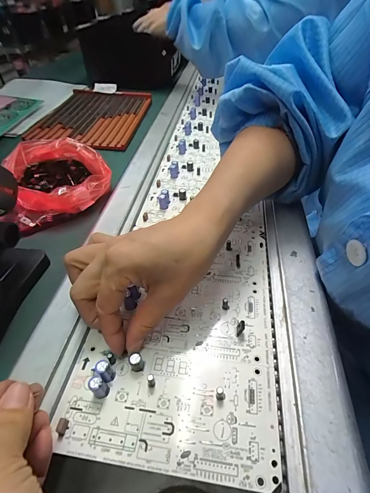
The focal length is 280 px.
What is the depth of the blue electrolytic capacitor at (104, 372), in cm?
21.1
